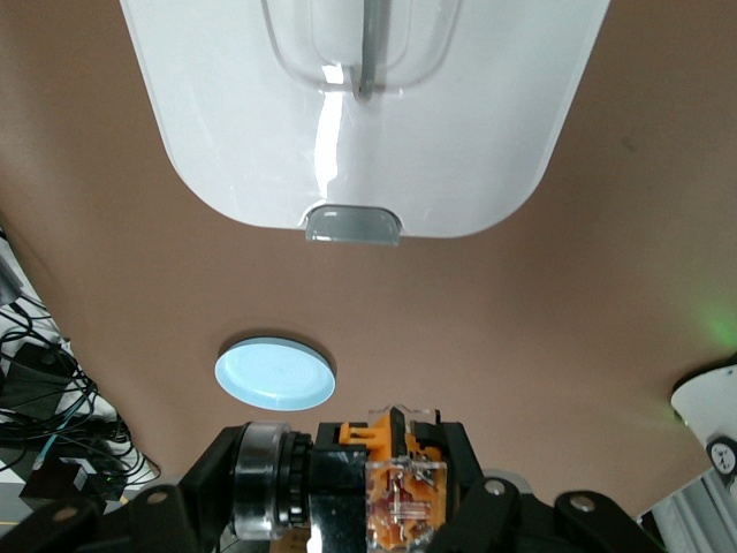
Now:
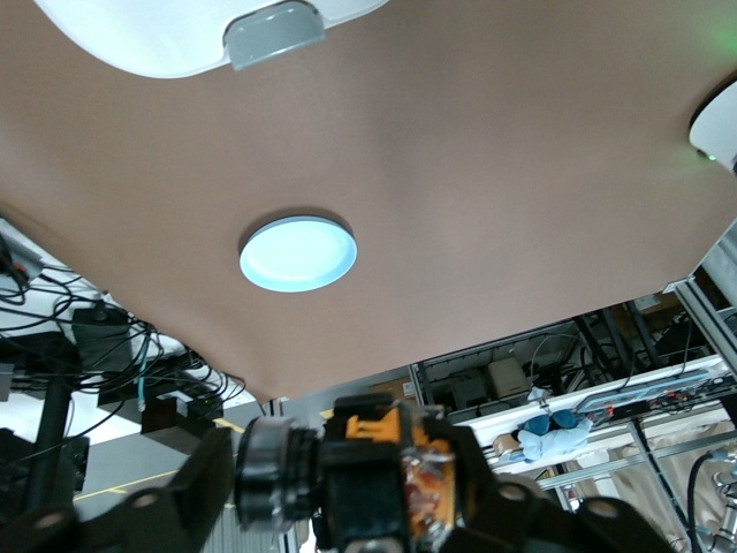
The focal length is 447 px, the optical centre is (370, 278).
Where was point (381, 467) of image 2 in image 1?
moved
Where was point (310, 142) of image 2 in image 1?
[333, 285]
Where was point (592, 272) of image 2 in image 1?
[547, 483]
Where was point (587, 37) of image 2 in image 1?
[608, 290]
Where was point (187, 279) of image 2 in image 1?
[155, 356]
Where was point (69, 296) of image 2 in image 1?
[27, 330]
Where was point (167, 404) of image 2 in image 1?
[67, 470]
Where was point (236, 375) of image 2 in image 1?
[155, 461]
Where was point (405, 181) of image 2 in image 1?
[405, 346]
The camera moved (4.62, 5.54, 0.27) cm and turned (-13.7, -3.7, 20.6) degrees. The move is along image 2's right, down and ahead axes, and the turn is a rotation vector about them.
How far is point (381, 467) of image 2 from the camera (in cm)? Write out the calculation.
Match in image 1: it moved, so can't triangulate
Estimated depth ≈ 12.6 cm
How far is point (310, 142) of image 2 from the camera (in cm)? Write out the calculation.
Match in image 1: (333, 285)
Lens distortion: small
Without the rotation = (333, 285) rotated by (13.7, 3.7, -20.6) degrees = (347, 187)
Parallax in y = 187 - 142 = 45 px
Pixels from centre = 187 - 278 = -91 px
Depth = (focal length × move down - pixels from centre × move ahead) / parallax = (447 × 5.54 - (-91) × 0.27) / 45 = (2476.38 - (-24.57)) / 45 = 2500.95 / 45 = 55.6 cm
